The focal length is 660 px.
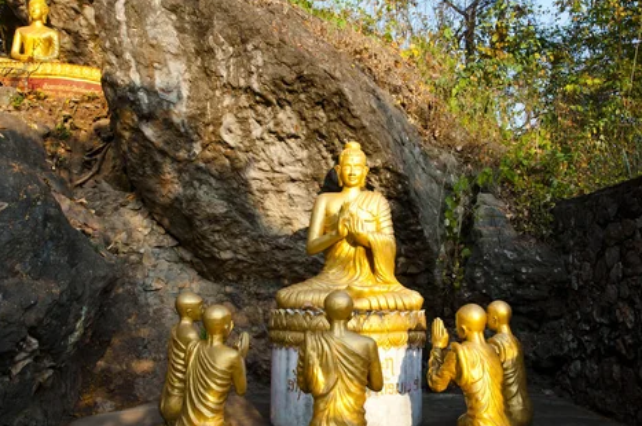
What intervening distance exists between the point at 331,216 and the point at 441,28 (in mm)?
6983

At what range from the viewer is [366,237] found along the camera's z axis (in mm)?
5786

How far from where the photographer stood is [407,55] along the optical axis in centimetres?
1006

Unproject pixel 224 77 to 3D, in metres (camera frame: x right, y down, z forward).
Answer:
(-1.05, -1.48, 7.29)

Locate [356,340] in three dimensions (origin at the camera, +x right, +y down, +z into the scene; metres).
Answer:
(0.23, 0.83, 4.32)

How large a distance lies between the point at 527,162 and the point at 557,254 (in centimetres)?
147

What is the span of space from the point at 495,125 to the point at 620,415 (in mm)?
4602

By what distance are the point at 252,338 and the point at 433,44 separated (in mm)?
5801

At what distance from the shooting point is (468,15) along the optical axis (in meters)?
14.0

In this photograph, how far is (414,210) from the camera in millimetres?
7324

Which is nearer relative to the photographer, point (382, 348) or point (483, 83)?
point (382, 348)

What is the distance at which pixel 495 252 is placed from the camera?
745 centimetres

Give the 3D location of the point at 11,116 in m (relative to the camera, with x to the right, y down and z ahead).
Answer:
(-3.62, -1.13, 7.89)

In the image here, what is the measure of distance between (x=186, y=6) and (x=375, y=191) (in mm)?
3003

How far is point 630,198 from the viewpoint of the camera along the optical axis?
19.2 ft

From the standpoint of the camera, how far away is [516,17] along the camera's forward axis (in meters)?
12.9

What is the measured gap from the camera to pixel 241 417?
6056 millimetres

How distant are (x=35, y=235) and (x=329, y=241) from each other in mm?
2393

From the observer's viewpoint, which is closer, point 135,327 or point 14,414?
point 14,414

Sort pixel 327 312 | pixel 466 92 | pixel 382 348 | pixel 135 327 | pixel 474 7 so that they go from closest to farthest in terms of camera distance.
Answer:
1. pixel 327 312
2. pixel 382 348
3. pixel 135 327
4. pixel 466 92
5. pixel 474 7

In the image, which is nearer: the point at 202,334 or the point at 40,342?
the point at 40,342

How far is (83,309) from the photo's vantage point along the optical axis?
17.7 feet

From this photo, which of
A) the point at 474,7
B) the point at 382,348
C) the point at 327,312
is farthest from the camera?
the point at 474,7
